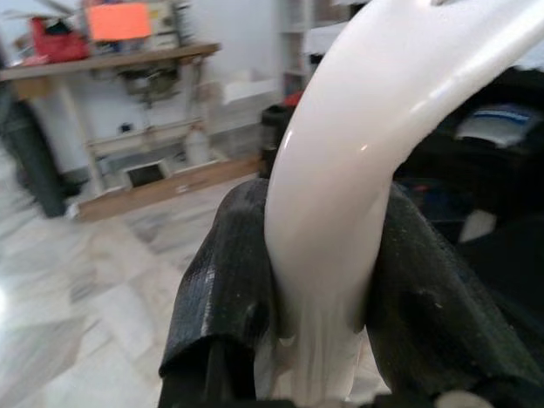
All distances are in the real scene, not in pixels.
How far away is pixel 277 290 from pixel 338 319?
0.015 meters

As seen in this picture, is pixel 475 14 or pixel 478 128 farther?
pixel 478 128

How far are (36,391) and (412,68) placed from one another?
1.218 meters

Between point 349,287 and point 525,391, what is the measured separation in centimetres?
3.4

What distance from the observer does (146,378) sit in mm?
952

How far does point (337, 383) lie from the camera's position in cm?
8.5

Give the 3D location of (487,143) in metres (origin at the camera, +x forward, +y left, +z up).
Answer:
(1.016, -0.622, 0.175)

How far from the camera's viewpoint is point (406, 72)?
0.073 m

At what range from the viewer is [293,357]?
73 mm

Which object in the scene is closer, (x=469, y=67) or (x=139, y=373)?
(x=469, y=67)

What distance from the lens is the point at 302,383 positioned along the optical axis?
0.257 ft

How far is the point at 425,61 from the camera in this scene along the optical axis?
7.0 centimetres

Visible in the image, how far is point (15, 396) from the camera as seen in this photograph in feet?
3.087

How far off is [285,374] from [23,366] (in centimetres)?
125.6

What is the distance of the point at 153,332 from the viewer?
108.1 cm

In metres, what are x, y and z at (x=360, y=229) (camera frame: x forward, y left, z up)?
(0.061, -0.015, -0.004)

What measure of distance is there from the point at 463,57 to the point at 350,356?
6.7 cm

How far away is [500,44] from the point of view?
66 millimetres

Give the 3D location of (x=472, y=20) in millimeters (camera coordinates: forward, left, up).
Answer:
(65, -37, 34)

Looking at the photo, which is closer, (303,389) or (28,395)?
(303,389)
